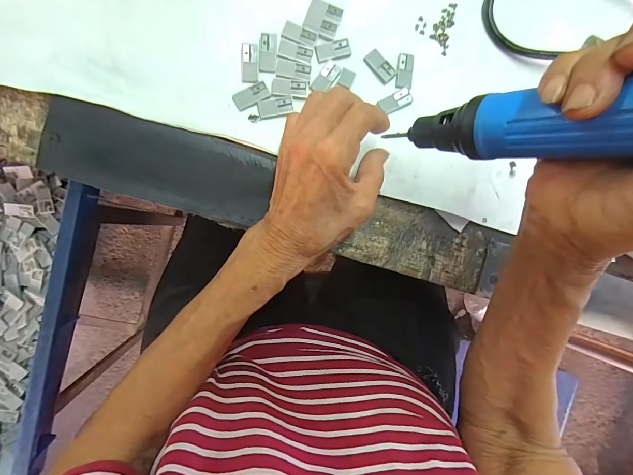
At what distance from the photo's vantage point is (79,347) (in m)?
0.87

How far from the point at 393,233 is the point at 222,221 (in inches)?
5.48

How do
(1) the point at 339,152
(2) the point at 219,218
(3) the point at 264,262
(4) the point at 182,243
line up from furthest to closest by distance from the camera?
1. (4) the point at 182,243
2. (2) the point at 219,218
3. (3) the point at 264,262
4. (1) the point at 339,152

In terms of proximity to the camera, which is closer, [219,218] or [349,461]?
[349,461]

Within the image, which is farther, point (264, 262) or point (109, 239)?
point (109, 239)

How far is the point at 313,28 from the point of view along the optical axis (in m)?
0.27

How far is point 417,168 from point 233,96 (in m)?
0.16

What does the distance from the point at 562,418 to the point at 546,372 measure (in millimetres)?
1039

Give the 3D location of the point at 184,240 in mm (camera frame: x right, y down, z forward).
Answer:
(-163, 4, 408)

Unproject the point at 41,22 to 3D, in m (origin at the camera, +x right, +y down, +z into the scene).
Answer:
(-0.193, -0.152, 0.233)

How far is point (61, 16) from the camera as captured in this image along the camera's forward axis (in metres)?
0.23

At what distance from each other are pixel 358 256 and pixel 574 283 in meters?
0.14

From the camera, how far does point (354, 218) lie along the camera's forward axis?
0.21 metres

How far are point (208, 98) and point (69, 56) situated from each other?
9.8cm

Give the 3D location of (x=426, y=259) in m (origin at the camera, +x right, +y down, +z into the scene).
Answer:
(0.095, 0.019, 0.286)

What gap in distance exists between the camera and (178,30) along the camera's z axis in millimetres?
255

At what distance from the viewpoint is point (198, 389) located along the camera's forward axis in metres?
0.23

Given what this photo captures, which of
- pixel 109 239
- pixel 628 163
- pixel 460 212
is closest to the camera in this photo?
pixel 628 163

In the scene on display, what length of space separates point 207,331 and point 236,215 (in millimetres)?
85

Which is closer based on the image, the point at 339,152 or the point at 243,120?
the point at 339,152

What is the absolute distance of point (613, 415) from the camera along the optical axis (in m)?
1.10

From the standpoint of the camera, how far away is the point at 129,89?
0.24 meters

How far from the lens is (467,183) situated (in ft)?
0.93
